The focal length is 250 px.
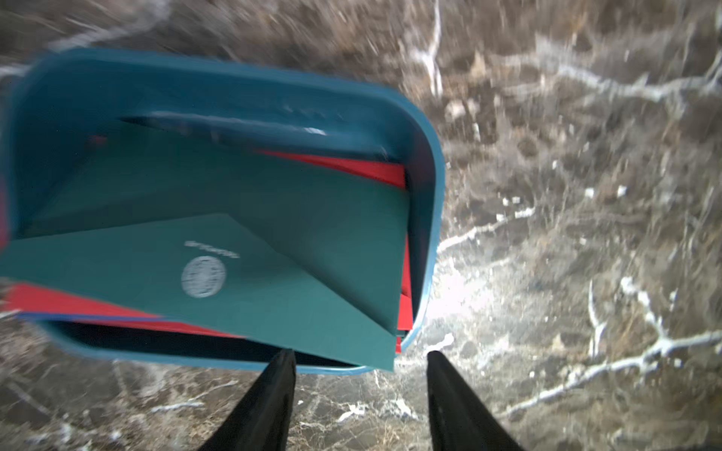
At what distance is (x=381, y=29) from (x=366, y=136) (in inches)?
3.08

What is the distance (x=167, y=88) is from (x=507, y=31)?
250 mm

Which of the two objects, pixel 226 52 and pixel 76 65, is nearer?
pixel 76 65

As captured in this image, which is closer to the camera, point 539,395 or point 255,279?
point 255,279

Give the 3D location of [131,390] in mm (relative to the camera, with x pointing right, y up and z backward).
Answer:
(-201, -145, -228)

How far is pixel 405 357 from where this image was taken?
0.234 m

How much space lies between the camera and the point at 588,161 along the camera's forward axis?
216 mm

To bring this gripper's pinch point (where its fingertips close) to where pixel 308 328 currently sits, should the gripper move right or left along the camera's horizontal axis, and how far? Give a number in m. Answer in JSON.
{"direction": "left", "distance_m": 0.025}

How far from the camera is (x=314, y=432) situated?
24.0 cm

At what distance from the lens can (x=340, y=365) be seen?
0.159 m

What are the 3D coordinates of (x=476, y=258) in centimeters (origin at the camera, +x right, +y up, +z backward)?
(10.8, -3.3, -22.4)

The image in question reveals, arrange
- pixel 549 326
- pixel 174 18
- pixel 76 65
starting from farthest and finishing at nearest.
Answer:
1. pixel 549 326
2. pixel 174 18
3. pixel 76 65

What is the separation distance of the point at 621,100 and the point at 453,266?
0.620 ft

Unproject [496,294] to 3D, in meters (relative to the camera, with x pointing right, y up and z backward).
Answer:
(0.128, -0.065, -0.229)

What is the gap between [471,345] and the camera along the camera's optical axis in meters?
0.235

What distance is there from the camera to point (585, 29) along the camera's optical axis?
201mm

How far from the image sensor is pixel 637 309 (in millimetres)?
236

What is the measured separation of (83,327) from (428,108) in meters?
0.272

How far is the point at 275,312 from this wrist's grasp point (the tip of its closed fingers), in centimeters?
6.0

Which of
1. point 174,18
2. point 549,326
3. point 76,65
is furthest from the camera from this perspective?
point 549,326

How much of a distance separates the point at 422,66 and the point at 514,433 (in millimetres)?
331

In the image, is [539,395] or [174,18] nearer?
[174,18]

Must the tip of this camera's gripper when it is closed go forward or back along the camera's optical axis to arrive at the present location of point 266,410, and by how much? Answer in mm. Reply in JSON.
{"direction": "back", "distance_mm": 26}

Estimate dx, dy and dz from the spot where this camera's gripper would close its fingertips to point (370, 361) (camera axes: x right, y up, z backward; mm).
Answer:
(9, -20, -38)

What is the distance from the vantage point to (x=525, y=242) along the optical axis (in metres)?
0.223

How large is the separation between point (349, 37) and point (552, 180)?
0.202 meters

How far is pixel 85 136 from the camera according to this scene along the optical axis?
0.169m
